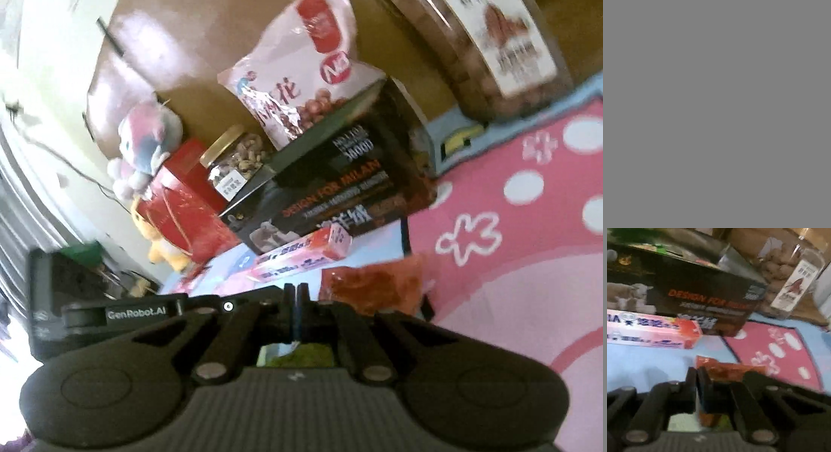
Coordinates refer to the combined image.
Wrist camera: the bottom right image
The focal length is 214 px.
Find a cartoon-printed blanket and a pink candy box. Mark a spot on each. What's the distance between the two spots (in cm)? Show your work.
Cartoon-printed blanket: pixel (614, 354), depth ~ 17.2 cm
Pink candy box: pixel (635, 330), depth ~ 17.6 cm
Offset in the image plane ~ 2.7 cm
Depth offset = 17.6 - 17.2 = 0.4 cm
Straight-line distance = sqrt(offset in the image plane**2 + depth offset**2) = sqrt(2.7**2 + 0.4**2) = 2.7 cm
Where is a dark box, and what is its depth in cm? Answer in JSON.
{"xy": [666, 286], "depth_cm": 18.5}
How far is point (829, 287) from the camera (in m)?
0.580
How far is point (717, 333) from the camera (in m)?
0.255
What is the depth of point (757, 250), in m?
0.439
